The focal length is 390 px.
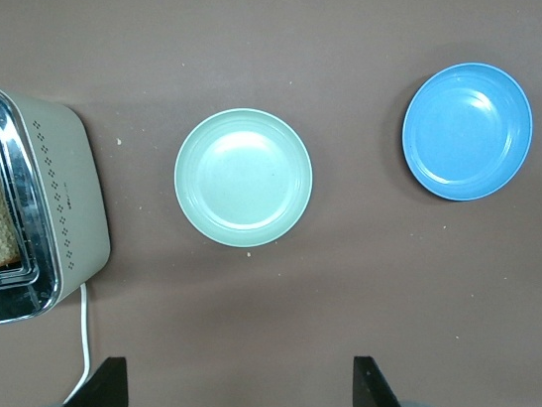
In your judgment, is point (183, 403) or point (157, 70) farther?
point (183, 403)

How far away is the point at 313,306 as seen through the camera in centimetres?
61.4

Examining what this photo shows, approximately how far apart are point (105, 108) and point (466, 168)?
0.55m

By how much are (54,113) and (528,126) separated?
66.0 centimetres

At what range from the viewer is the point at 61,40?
54.0 centimetres

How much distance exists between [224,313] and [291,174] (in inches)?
9.60

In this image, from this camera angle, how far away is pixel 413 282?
2.036 feet

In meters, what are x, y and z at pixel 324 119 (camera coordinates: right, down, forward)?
(0.080, -0.124, 0.579)

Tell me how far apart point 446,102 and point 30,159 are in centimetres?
55.4

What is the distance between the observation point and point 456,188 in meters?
0.59

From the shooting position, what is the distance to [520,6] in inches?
22.80

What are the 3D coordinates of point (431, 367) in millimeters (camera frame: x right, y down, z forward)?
(273, 279, 642)

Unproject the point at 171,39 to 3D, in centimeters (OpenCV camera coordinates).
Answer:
(-14.1, -23.2, 55.0)

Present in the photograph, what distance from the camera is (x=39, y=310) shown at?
0.41m

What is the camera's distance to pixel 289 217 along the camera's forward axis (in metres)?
0.58

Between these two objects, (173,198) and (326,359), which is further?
(326,359)

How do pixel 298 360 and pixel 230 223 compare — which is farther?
pixel 298 360

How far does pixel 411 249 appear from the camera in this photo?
61.3 centimetres

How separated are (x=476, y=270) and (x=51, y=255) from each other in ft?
2.02

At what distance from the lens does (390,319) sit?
62.6 centimetres

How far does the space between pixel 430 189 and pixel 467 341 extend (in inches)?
10.93
